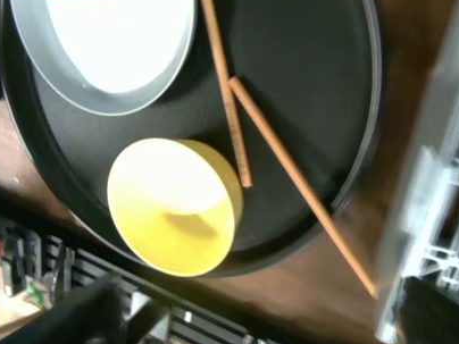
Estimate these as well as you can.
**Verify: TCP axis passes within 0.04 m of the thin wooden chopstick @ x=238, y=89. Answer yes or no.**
yes

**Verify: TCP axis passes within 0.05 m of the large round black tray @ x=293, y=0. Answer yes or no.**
no

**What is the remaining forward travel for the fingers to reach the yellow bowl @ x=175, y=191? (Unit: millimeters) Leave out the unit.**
233

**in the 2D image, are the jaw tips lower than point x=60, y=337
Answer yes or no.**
no

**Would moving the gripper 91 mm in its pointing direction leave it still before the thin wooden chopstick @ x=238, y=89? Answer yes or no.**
yes

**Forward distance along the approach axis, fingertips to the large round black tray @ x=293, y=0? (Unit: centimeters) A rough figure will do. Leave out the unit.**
22

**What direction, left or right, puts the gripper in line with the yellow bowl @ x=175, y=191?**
left

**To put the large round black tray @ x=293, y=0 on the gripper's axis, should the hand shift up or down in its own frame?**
up

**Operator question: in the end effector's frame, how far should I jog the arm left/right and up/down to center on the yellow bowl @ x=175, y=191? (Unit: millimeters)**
left 81 and down 103

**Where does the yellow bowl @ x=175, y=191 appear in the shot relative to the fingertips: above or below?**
above

